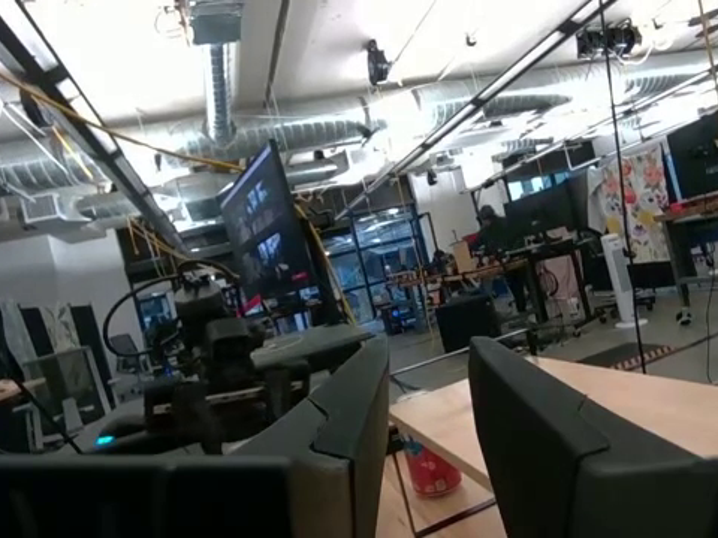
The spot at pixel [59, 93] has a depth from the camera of 235 cm.
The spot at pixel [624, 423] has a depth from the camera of 6 cm.
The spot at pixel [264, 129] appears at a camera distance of 445 cm.
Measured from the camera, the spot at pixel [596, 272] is 493 cm away.
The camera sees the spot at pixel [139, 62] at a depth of 343 cm.
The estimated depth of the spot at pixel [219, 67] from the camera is 333 cm.
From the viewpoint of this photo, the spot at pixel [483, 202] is 535 cm away.
